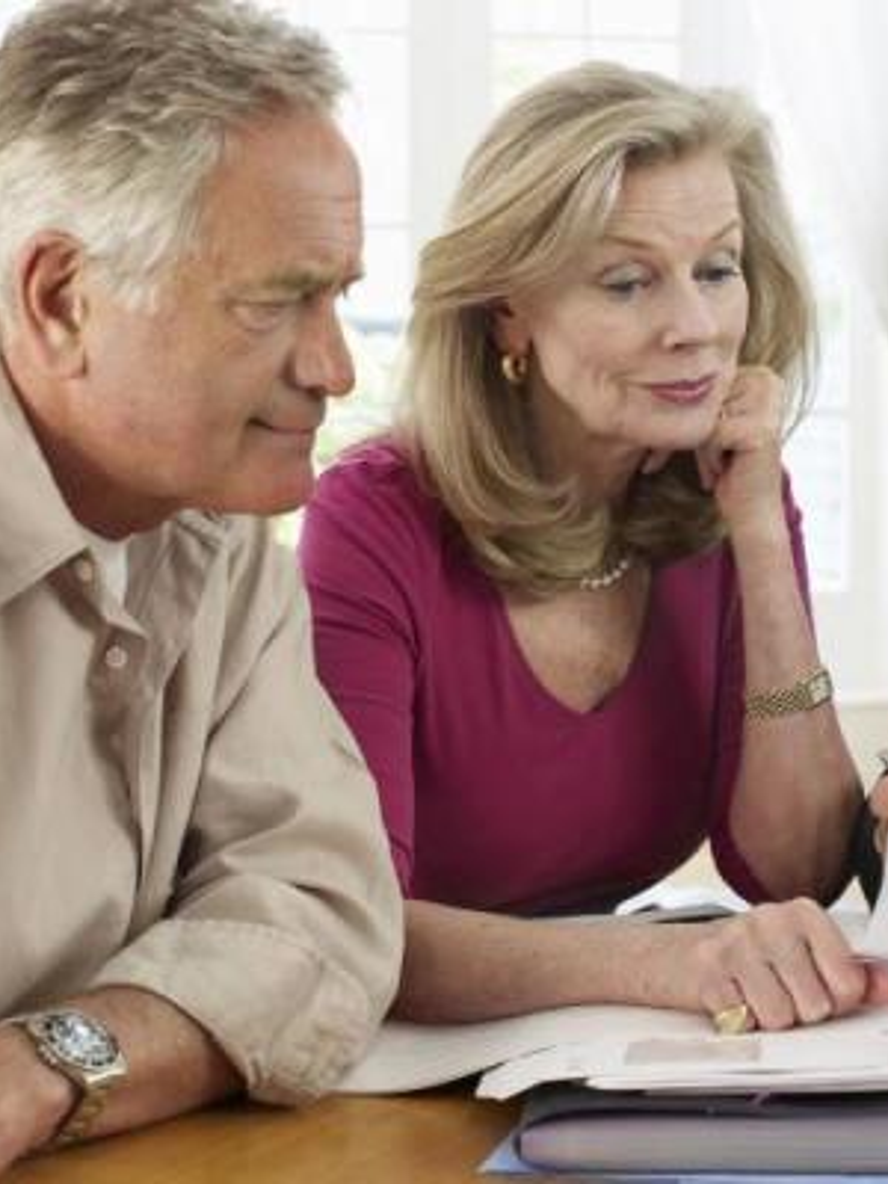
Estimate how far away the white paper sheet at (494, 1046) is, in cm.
142.2
